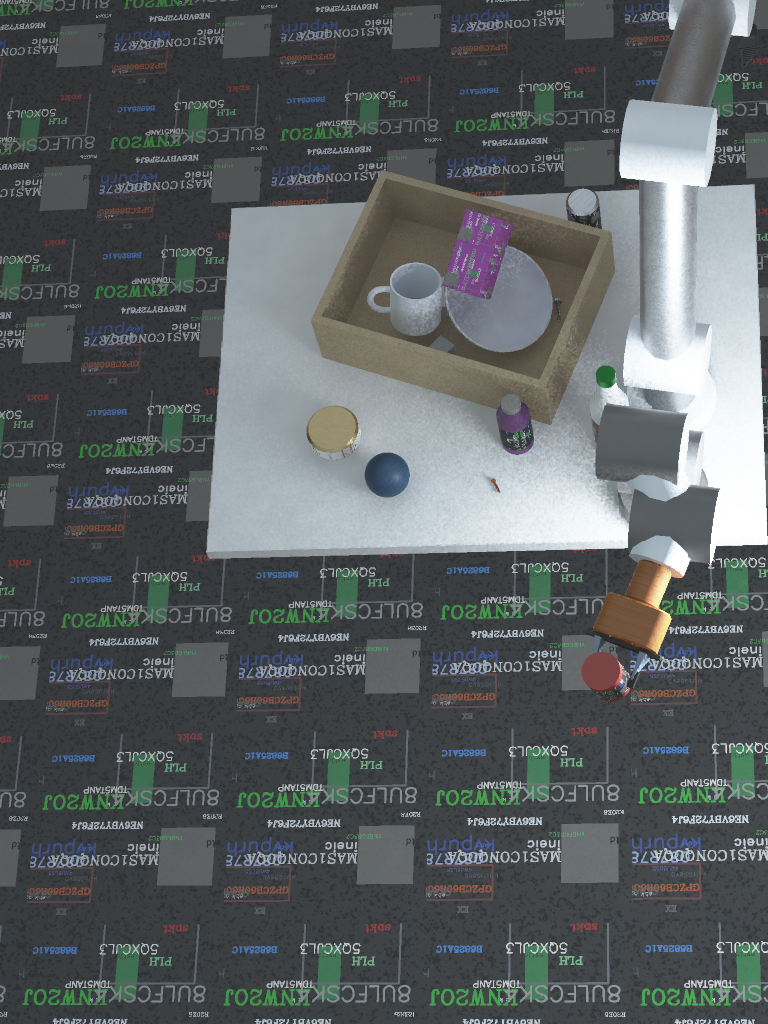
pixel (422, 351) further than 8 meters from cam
No.
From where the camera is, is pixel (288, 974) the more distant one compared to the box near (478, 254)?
Yes.
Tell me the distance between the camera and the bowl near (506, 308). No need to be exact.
4.0 meters.
